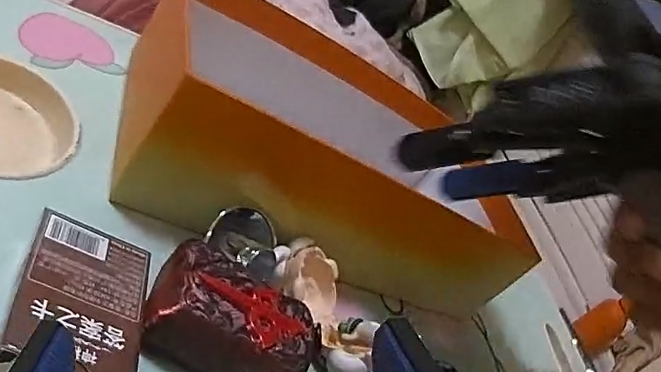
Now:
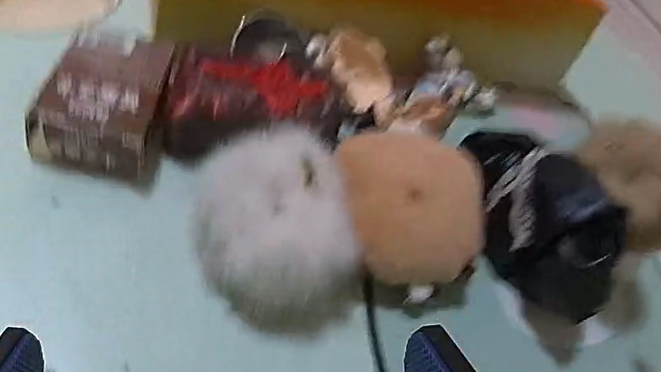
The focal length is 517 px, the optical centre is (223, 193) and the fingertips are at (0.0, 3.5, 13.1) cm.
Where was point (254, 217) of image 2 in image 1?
out of view
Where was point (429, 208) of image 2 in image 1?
out of view
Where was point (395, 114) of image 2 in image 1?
[341, 339]
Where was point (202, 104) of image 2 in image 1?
[186, 319]
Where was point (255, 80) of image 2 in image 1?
[243, 304]
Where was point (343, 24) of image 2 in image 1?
[312, 235]
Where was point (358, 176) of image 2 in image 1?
out of view
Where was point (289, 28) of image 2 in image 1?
[264, 234]
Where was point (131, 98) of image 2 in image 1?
[115, 332]
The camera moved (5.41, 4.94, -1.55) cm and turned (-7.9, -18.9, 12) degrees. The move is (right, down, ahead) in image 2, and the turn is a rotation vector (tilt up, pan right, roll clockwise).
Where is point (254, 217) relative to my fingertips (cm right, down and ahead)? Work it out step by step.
Match in image 1: out of view, so can't triangulate
Depth by eye ≈ 13.7 cm
Right of the camera = (x - centre x) * depth / focal length = (254 - 223) * 13.7 / 517 = 0.8 cm
Down from the camera = (y - centre y) * depth / focal length = (217 - 193) * 13.7 / 517 = 0.6 cm
From the fingertips = (right, down, depth) - fingertips = (0.8, 0.6, 13.7) - (0.0, 3.5, 13.1) = (0.8, -2.9, 0.6) cm
Is that point where the fingertips would close? no
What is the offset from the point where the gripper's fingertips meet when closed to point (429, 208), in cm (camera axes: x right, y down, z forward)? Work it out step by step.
Match in image 1: out of view, so can't triangulate
Depth by eye ≈ 14.3 cm
Right of the camera ≈ 6.1 cm
Down from the camera ≈ 0.4 cm
From the fingertips = (right, down, depth) - fingertips = (6.1, 0.4, 14.3) - (0.0, 3.5, 13.1) = (6.1, -3.1, 1.2) cm
Is that point where the fingertips would close? no
